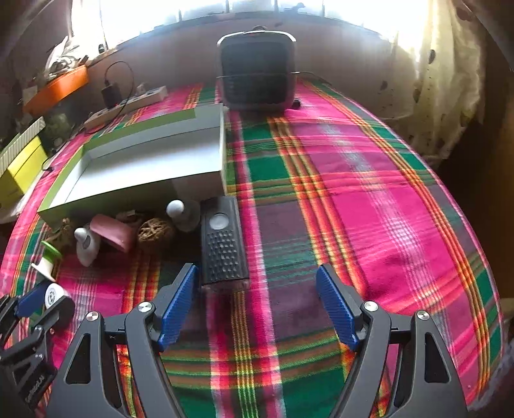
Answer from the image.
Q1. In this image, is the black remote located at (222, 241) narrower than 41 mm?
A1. yes

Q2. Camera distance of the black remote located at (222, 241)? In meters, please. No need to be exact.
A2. Looks like 0.12 m.

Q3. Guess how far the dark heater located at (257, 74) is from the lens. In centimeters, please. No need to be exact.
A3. I'd estimate 23 cm.

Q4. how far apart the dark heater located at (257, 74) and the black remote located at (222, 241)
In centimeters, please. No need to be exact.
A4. My estimate is 24 cm.

